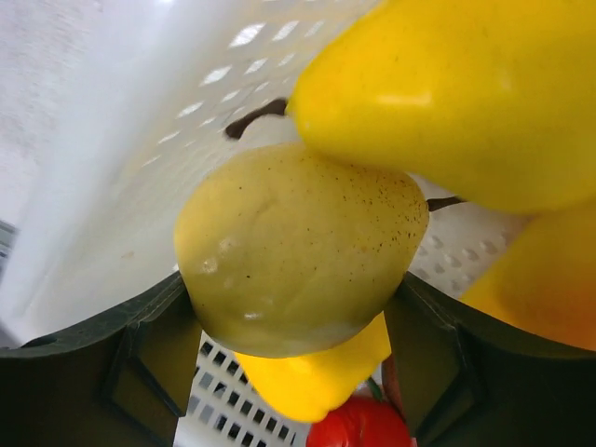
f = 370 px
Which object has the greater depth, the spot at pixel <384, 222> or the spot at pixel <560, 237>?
The farther one is the spot at pixel <560, 237>.
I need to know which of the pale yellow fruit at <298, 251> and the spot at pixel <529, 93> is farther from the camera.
The pale yellow fruit at <298, 251>, I'd say.
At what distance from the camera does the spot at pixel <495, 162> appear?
It's 8 centimeters away.
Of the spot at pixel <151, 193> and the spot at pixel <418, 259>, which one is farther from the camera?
The spot at pixel <151, 193>, it's more distant.
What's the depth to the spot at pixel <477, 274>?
Close to 20 centimeters.
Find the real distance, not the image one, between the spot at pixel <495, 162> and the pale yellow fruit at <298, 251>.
About 5 centimeters apart.
